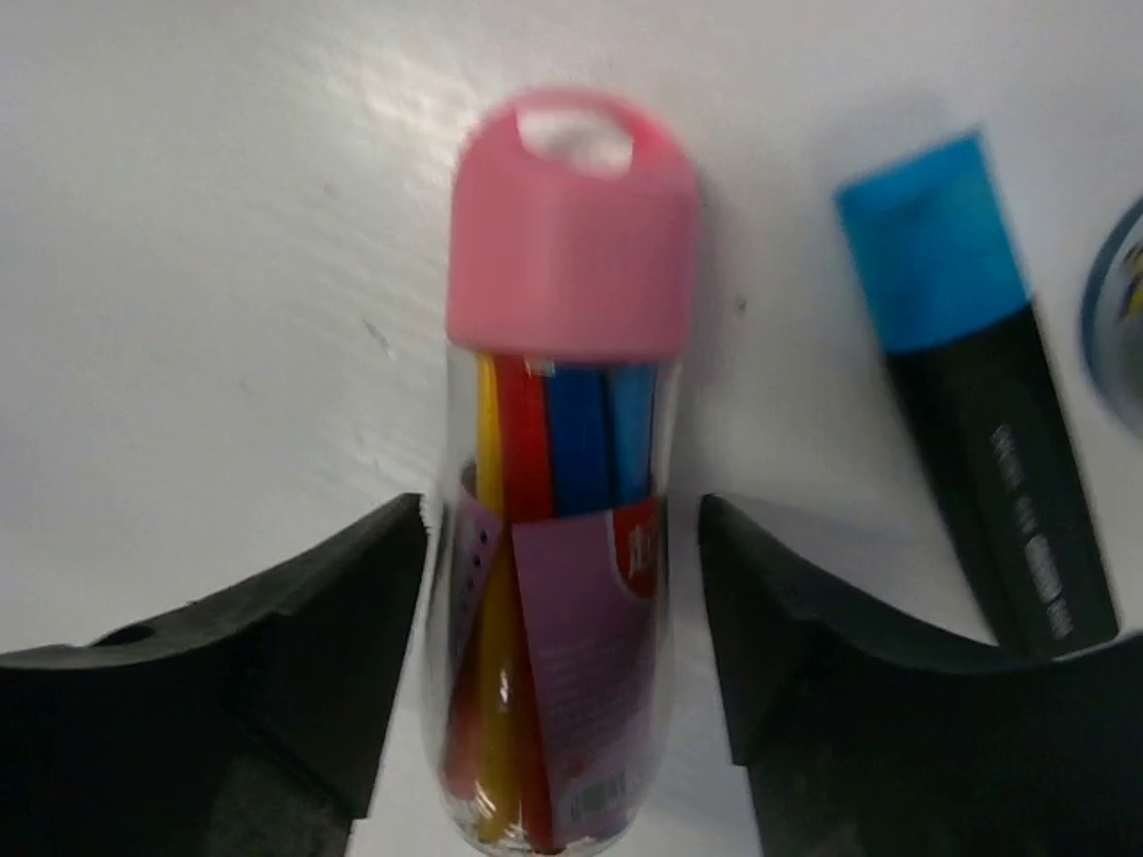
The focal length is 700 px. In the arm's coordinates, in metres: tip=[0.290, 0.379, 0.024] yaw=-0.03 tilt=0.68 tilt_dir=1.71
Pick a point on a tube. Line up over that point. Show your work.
Tube: pixel (561, 445)
Spot straight below the gripper: (559, 513)
Offset right in the image: about 0.007 m
Offset up in the image: about 0.023 m
Image right, in the arm's axes = (cos(yaw), sin(yaw)) = (cos(-0.03), sin(-0.03)) = (1.000, -0.030)
Image up, in the arm's axes = (-sin(yaw), cos(yaw)) = (0.030, 1.000)
Move = offset right * image right + offset up * image up = 0.007 * (1.000, -0.030) + 0.023 * (0.030, 1.000) = (0.008, 0.023) m
Goal = tip + move = (0.290, 0.379) + (0.008, 0.023) = (0.298, 0.402) m
Length of the move = sqrt(0.008^2 + 0.023^2) = 0.024 m
Lined up before the move (within 0.02 m)? 0.024 >= 0.02, so no
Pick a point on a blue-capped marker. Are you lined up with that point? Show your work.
Blue-capped marker: pixel (976, 391)
Spot straight below the gripper: (559, 513)
Offset right in the image: about 0.078 m
Offset up in the image: about 0.029 m
Image right, in the arm's axes = (cos(yaw), sin(yaw)) = (cos(-0.03), sin(-0.03)) = (1.000, -0.030)
Image up, in the arm's axes = (-sin(yaw), cos(yaw)) = (0.030, 1.000)
Move = offset right * image right + offset up * image up = 0.078 * (1.000, -0.030) + 0.029 * (0.030, 1.000) = (0.079, 0.027) m
Goal = tip + move = (0.290, 0.379) + (0.079, 0.027) = (0.369, 0.406) m
Length of the move = sqrt(0.079^2 + 0.027^2) = 0.083 m
Lined up (within 0.02 m)? 0.083 >= 0.02, so no
